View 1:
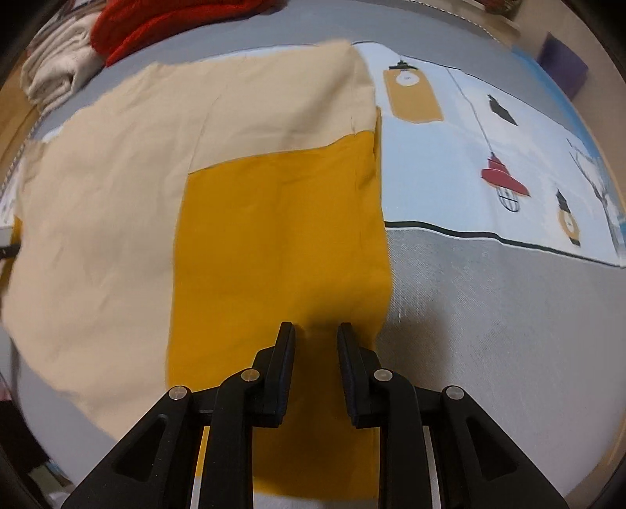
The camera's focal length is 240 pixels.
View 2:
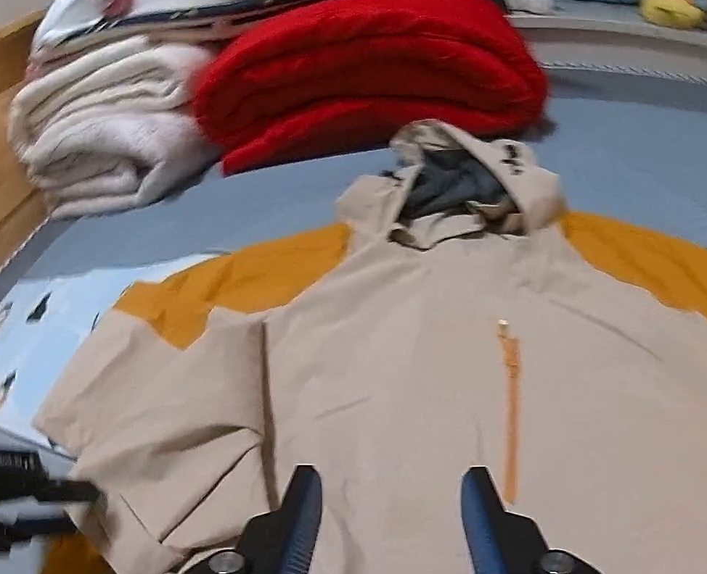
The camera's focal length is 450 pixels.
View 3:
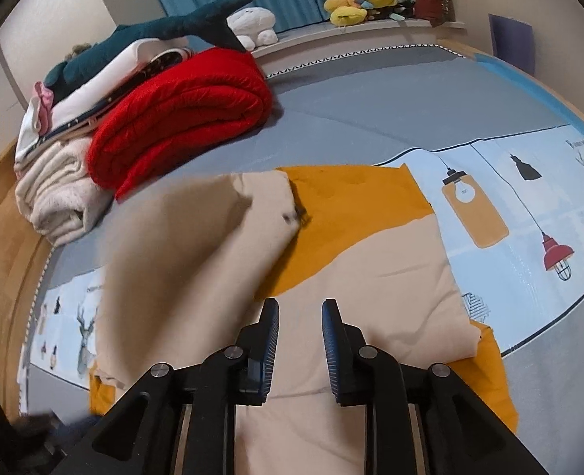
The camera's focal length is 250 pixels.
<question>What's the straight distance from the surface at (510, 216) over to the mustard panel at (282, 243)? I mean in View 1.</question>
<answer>Approximately 210 mm.</answer>
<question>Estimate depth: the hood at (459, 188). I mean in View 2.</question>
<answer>Approximately 472 mm.</answer>
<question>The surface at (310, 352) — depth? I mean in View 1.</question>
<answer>Approximately 121 mm.</answer>
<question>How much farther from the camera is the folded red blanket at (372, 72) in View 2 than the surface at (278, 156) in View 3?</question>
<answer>146 mm.</answer>
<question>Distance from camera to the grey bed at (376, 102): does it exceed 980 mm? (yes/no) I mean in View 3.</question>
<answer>No.</answer>
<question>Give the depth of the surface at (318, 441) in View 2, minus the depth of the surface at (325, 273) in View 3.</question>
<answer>41 mm.</answer>
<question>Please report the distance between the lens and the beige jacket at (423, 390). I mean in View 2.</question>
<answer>Approximately 313 mm.</answer>
